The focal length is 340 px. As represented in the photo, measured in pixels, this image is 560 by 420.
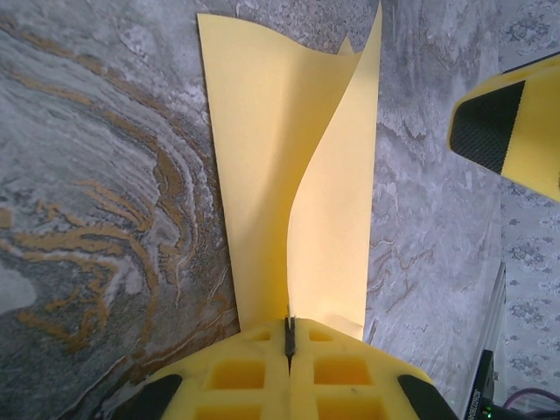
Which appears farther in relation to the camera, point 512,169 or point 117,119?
point 512,169

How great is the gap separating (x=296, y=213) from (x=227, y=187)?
0.090 ft

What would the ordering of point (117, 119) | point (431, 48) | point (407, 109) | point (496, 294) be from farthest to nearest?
point (496, 294), point (431, 48), point (407, 109), point (117, 119)

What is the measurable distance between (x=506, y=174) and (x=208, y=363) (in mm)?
108

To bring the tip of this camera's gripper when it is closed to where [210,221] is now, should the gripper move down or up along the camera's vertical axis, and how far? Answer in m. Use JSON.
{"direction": "up", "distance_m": 0.032}

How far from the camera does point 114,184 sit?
0.211ft

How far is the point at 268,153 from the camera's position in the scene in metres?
0.096

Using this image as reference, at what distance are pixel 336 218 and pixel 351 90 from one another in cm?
5.0

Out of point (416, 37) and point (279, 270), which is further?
point (416, 37)

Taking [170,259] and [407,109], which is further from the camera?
[407,109]

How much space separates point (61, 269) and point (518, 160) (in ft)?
0.421

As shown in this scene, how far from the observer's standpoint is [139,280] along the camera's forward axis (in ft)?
0.225

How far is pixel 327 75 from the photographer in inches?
4.63

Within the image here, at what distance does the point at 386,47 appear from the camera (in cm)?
16.3

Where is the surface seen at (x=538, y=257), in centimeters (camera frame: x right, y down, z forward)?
(41.8, 7.8, 55.8)

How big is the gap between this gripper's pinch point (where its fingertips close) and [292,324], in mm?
11

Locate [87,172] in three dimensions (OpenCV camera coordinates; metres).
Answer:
(-0.035, -0.007, 0.061)

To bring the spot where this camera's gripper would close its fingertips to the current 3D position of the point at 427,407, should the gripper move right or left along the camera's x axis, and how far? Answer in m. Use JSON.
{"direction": "right", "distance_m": 0.021}

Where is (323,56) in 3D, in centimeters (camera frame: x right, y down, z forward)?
(1.3, -5.3, 11.7)

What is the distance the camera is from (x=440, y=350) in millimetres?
260

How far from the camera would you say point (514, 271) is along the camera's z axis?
23.11 inches

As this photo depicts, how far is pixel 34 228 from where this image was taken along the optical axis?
2.14 inches

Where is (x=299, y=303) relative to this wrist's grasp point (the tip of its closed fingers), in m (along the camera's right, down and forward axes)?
(0.004, -0.006, 0.016)

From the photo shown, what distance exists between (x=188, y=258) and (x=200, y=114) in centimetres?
3.3

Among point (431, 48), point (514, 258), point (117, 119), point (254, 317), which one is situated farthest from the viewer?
point (514, 258)

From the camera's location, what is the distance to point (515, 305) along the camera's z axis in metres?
0.606

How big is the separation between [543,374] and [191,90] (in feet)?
2.645
